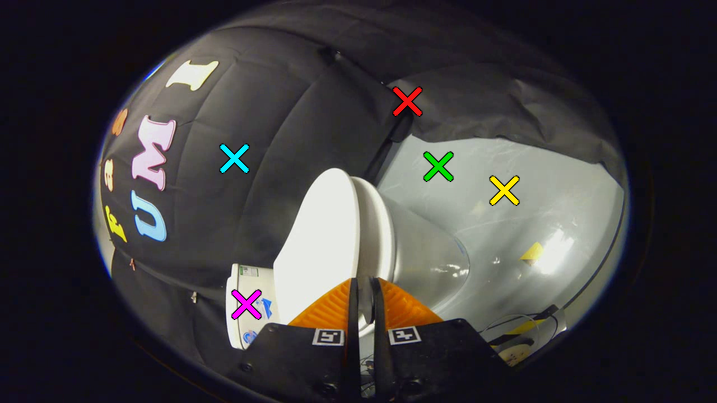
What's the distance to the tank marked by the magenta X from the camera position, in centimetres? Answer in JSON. {"value_cm": 34.6}
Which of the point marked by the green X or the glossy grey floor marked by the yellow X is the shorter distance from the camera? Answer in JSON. {"value": "glossy grey floor marked by the yellow X"}
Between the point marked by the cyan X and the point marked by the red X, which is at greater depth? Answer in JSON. {"value": "point marked by the red X"}
